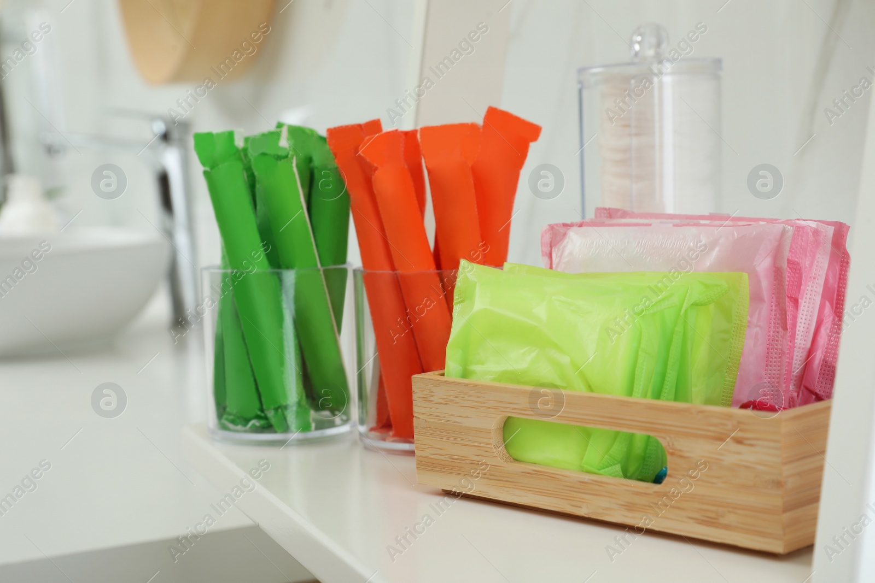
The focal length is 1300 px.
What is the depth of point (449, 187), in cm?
67.3
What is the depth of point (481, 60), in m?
0.884
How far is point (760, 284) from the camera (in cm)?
60.2
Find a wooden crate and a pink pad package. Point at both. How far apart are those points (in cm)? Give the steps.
Wooden crate: at (693, 438), depth ~ 54.7 cm
Pink pad package: at (803, 294), depth ~ 59.3 cm
Offset in the image plane ~ 8.4 cm
Depth offset = 59.3 - 54.7 = 4.6 cm
Distance = sqrt(offset in the image plane**2 + depth offset**2) = sqrt(8.4**2 + 4.6**2) = 9.6 cm
